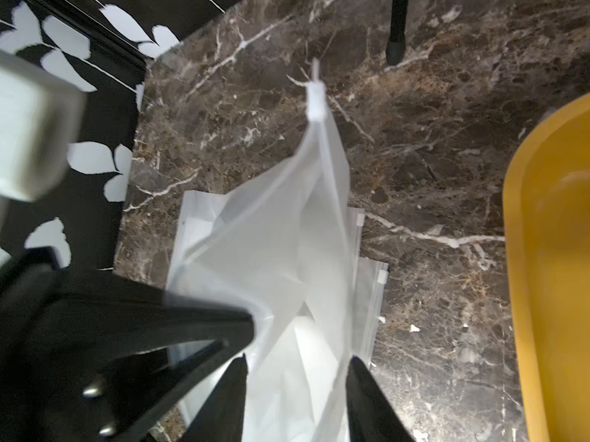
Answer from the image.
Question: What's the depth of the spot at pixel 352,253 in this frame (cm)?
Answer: 25.7 cm

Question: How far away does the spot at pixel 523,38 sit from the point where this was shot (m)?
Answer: 0.208 m

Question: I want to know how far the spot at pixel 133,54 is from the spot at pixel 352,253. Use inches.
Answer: 28.6 in

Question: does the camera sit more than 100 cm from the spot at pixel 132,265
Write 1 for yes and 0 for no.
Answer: 0

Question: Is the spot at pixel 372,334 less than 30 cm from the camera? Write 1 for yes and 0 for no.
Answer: 1

